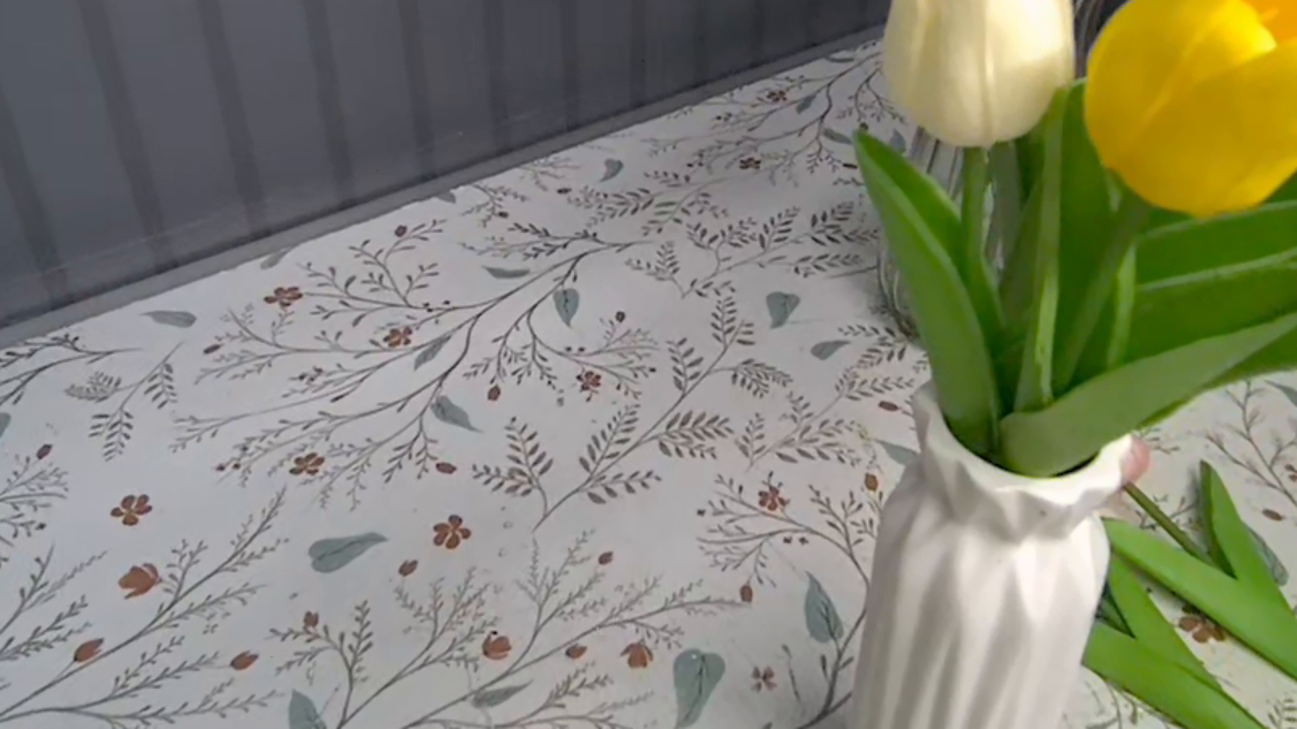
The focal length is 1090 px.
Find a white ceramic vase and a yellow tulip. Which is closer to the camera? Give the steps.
White ceramic vase: at (992, 542), depth ≈ 26.8 cm
Yellow tulip: at (1241, 50), depth ≈ 14.5 cm
Comparison: 14.5 < 26.8
Closer to the camera: yellow tulip
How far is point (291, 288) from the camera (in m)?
0.600
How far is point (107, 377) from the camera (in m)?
0.541
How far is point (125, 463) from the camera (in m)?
0.498
